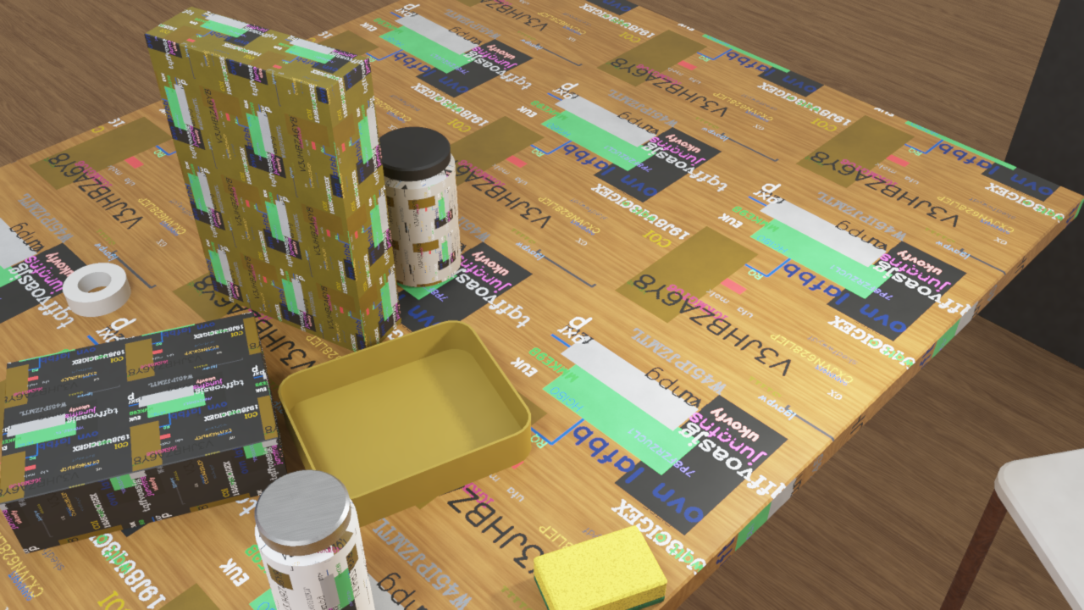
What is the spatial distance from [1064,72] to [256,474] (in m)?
1.786

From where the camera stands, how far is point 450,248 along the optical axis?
41.40 inches

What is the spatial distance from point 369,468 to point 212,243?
28.2 centimetres

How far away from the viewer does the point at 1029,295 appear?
2.314m

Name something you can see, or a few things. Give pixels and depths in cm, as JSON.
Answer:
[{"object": "box", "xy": [137, 431], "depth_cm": 84.5}]

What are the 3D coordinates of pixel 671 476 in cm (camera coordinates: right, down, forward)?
(10.9, 14.4, 89.2)

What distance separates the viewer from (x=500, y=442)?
2.864 feet

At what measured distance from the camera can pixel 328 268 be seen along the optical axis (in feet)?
3.092

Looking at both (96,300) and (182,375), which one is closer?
(182,375)

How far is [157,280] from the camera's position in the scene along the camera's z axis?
108.0 centimetres

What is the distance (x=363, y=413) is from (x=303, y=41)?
321 millimetres

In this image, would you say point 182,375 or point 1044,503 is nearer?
point 182,375

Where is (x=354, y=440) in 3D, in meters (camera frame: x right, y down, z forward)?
(-0.161, 0.117, 0.917)

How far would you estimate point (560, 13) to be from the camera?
1510 mm

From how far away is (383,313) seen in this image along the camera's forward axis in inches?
39.19

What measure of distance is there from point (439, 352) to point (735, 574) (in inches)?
44.11

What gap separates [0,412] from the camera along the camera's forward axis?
946mm
